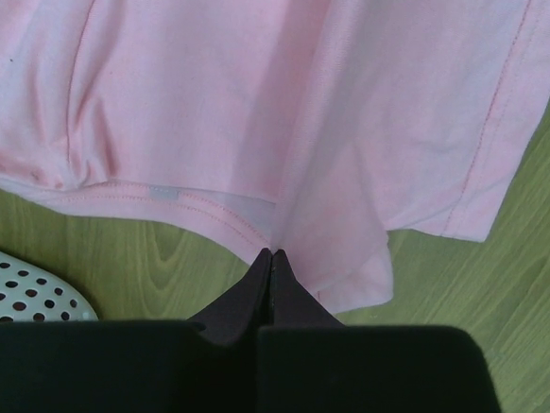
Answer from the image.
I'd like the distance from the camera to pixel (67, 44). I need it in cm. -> ~16.9 cm
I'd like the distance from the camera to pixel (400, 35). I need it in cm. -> ~16.0 cm
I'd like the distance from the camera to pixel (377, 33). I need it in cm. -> ~15.8 cm
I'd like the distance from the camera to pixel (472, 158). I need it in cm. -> ~18.3 cm
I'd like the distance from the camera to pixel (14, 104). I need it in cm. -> ~18.0 cm
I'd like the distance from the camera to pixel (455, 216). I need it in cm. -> ~19.7 cm
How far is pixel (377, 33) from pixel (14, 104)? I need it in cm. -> ~17.2 cm
